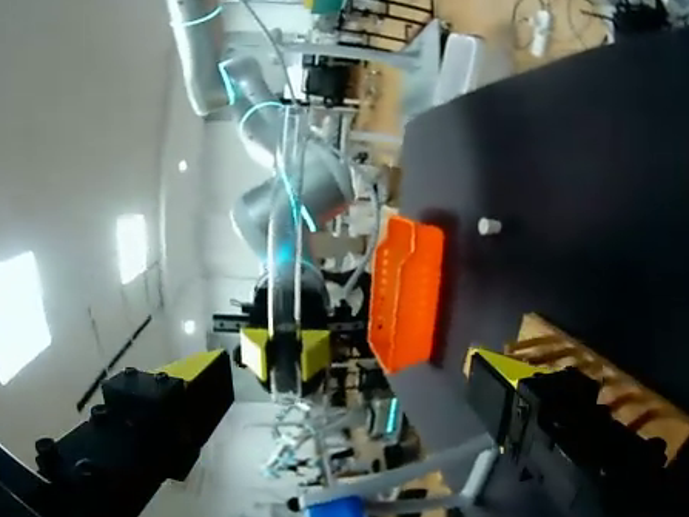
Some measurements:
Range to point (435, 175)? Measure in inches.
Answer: 23.8 inches.
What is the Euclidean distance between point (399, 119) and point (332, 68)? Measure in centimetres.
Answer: 151.4 centimetres.
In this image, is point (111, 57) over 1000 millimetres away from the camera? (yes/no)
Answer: Yes.
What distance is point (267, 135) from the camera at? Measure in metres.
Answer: 0.517 metres.
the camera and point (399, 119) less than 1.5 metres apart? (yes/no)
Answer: No.
